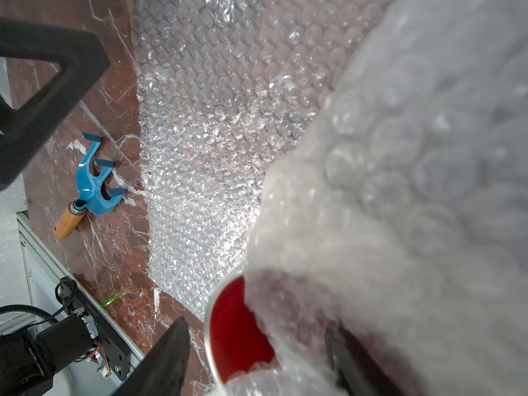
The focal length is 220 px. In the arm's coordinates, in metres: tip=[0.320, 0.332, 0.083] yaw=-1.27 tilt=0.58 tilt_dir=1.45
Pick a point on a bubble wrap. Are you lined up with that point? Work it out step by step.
Bubble wrap: pixel (241, 65)
Where the gripper would land: (309, 254)
Offset right in the picture ≈ -0.054 m
Offset up in the picture ≈ 0.118 m
Picture right, in the arm's axes = (cos(yaw), sin(yaw)) = (cos(-1.27), sin(-1.27)) = (0.296, -0.955)
Picture up, in the arm's axes = (-sin(yaw), cos(yaw)) = (0.955, 0.296)
Move = offset right × picture right + offset up × picture up = -0.054 × (0.296, -0.955) + 0.118 × (0.955, 0.296) = (0.097, 0.086) m
New position = tip + move = (0.320, 0.332) + (0.097, 0.086) = (0.417, 0.418) m
Length of the move = √(0.097² + 0.086²) = 0.130 m
Lined up (within 0.02 m)? 0.130 ≥ 0.02, so no
